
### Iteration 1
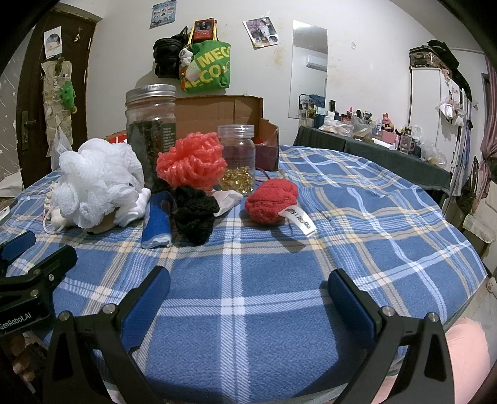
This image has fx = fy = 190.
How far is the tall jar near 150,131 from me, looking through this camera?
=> around 15.5 centimetres
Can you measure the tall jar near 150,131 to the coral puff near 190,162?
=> around 7.2 centimetres
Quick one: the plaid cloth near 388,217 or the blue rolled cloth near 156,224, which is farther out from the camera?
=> the plaid cloth

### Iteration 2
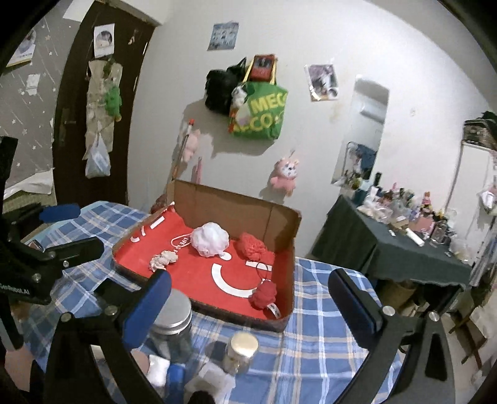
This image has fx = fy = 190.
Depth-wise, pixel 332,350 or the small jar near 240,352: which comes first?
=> the small jar near 240,352
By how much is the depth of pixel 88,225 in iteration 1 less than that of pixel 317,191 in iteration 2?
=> 120.0 centimetres

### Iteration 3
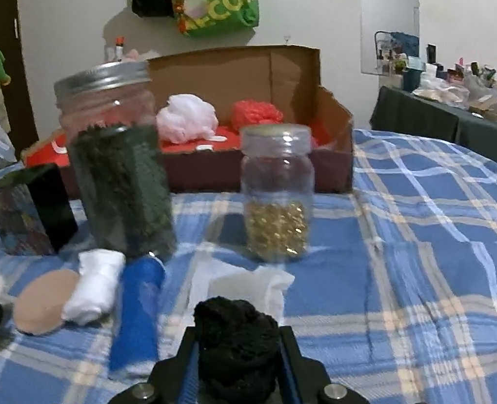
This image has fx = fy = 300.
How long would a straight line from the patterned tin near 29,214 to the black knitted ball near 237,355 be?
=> around 19.6 centimetres
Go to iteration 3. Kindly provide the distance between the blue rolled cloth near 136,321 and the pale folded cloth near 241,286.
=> around 5.8 centimetres

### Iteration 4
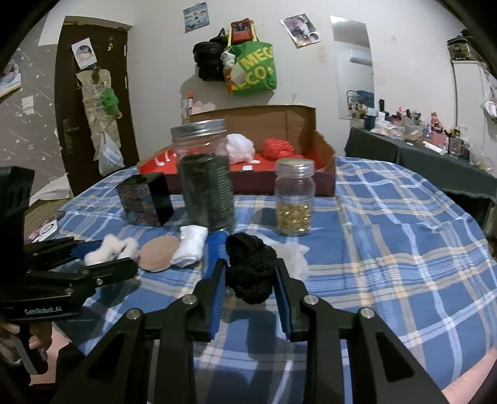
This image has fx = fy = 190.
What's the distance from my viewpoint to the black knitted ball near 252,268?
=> around 10.0 centimetres
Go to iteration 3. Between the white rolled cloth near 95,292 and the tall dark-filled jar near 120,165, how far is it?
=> around 6.9 centimetres
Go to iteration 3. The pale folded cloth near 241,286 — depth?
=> around 15.5 centimetres
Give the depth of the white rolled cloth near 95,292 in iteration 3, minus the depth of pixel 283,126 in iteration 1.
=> -116.9 centimetres
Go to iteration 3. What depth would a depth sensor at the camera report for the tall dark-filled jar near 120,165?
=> around 14.9 centimetres
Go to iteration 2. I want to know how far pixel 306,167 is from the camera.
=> around 126.2 centimetres
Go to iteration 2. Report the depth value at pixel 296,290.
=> around 40.2 centimetres
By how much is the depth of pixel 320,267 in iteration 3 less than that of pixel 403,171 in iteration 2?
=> 93.6 centimetres
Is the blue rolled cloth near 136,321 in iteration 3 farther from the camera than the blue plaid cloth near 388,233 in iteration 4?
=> no
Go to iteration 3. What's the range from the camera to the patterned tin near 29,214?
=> around 18.6 centimetres
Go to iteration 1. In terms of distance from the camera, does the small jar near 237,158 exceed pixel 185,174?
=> yes
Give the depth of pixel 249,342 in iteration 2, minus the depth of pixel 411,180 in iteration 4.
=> -10.9 centimetres
